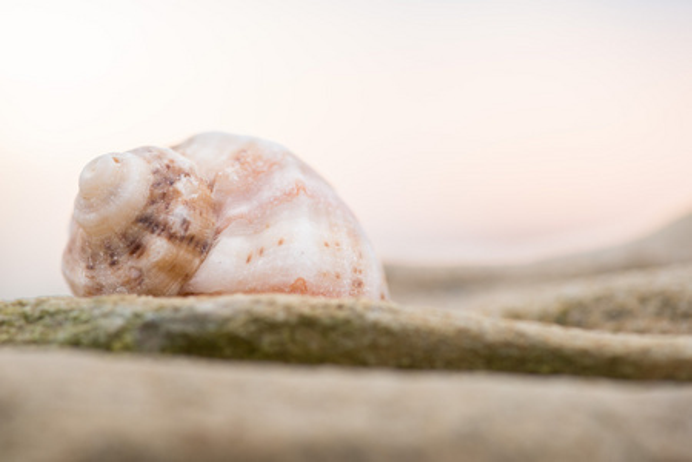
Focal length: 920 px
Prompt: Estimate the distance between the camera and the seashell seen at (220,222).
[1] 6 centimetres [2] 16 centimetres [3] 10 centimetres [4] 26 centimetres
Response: [2] 16 centimetres

